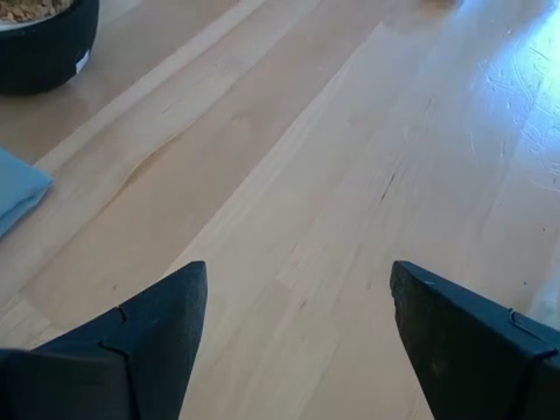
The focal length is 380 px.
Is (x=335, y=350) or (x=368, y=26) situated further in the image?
(x=368, y=26)

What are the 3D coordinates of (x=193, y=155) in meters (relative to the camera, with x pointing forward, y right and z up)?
(0.232, -0.055, 0.034)

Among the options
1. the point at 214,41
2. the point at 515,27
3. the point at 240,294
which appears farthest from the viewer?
the point at 515,27

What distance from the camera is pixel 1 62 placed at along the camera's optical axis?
0.582ft

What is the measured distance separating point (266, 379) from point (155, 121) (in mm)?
166

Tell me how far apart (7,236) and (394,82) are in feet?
0.94

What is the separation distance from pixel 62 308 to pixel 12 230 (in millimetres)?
51

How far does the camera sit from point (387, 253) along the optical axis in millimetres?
237

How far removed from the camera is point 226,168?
0.769 feet

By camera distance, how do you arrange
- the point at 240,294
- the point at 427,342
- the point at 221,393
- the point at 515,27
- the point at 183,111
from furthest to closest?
1. the point at 515,27
2. the point at 183,111
3. the point at 240,294
4. the point at 221,393
5. the point at 427,342

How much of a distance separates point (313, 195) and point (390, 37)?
0.18 metres

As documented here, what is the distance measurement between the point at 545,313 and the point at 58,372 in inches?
11.22

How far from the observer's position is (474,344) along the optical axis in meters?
0.07

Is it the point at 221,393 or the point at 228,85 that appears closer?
the point at 221,393

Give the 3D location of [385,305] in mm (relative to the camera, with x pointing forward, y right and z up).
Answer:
(222, 60, -55)

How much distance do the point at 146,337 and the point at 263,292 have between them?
14.1 centimetres

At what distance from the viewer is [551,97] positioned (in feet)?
1.14

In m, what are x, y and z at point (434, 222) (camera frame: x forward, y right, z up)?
(0.257, 0.102, -0.008)

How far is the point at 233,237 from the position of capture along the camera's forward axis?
0.708ft

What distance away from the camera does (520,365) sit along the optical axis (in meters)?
0.06

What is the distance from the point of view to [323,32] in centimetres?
31.4

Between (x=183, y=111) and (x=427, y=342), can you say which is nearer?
(x=427, y=342)

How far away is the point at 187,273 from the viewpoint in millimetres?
96
